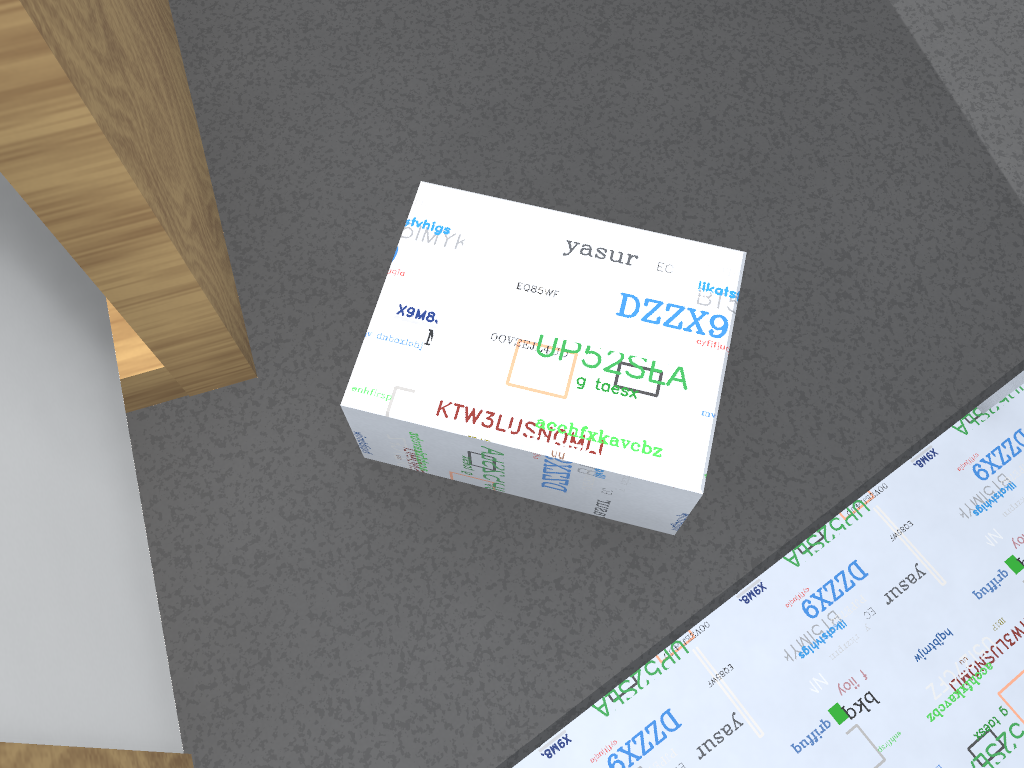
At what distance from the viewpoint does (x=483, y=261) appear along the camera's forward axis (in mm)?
199

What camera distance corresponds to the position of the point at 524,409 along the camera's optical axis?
0.607 feet

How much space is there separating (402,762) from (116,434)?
0.093 metres

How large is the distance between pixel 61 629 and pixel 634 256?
132 millimetres

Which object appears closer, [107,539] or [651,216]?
[107,539]

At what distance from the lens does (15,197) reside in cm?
17.5

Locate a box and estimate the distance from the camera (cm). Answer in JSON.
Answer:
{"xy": [548, 357], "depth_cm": 19.0}

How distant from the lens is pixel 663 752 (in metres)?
1.016

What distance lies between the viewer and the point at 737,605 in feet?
3.547

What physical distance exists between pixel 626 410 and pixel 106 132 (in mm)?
107

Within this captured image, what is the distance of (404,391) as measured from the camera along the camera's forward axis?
18.7 cm

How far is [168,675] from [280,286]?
0.101 m

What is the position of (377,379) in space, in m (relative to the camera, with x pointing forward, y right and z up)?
(0.188, -0.028, 0.001)

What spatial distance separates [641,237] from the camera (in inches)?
7.94

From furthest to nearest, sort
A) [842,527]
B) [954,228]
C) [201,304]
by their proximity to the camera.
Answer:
1. [842,527]
2. [954,228]
3. [201,304]

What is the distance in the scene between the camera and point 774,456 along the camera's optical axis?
0.717ft

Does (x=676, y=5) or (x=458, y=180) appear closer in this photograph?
(x=458, y=180)

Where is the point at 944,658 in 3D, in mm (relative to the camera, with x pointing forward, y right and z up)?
(1058, 506, -321)
